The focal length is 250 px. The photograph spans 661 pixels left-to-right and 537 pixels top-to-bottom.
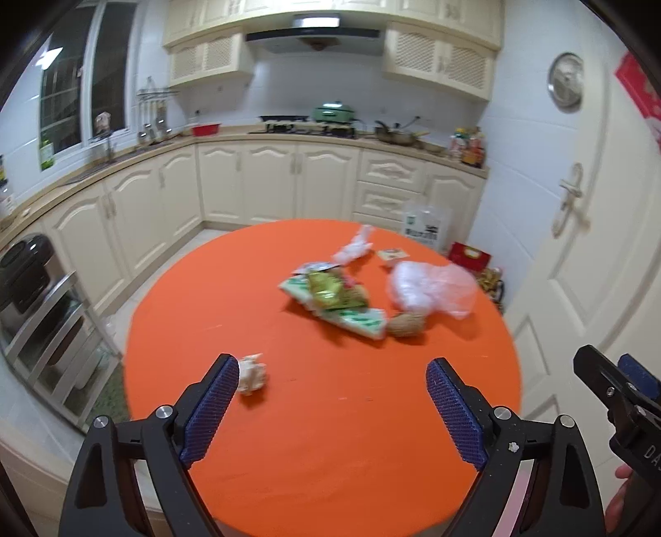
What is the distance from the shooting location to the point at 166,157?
1340 millimetres

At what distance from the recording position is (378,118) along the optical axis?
1.752 metres

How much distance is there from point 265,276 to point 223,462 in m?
0.304

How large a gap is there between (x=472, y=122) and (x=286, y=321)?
2239mm

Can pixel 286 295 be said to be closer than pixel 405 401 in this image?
No

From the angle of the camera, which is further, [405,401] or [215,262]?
[215,262]

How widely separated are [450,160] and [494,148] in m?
0.327

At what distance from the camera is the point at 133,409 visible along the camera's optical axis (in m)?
0.221

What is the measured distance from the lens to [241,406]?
0.848 ft

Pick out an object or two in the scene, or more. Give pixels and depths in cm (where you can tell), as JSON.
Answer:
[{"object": "round orange table", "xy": [314, 454], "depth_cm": 22.6}, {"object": "twisted white wrapper", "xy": [355, 248], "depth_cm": 48.7}, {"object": "clear plastic bag", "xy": [429, 289]}, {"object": "small crumpled paper wad", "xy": [252, 374], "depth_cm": 26.3}]

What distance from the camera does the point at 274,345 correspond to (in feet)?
1.076

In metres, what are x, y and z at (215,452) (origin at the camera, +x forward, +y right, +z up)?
(0.211, -0.119, -0.164)

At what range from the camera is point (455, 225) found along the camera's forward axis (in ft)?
5.354

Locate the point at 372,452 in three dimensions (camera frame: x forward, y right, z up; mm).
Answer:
(231, 43, -164)

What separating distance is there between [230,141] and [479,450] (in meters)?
2.054

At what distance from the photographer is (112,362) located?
0.907 meters

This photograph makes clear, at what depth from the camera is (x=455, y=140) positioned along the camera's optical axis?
1.369 metres

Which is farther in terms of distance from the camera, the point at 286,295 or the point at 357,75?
the point at 357,75
